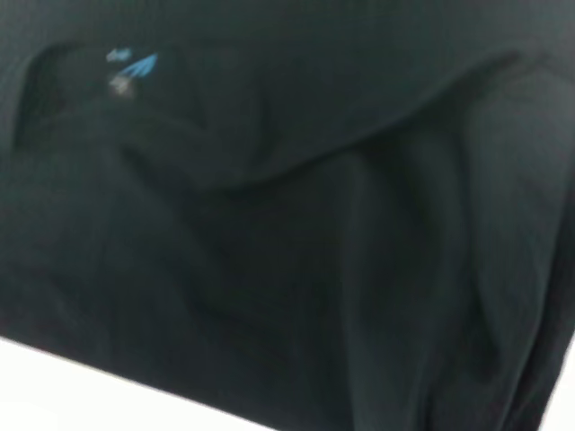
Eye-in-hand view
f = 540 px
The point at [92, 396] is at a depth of 29 cm.
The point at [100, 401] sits 29 cm from the camera.
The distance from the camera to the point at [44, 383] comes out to 31 cm.
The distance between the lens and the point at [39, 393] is 31 cm.
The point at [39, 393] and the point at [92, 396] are 4 cm apart.
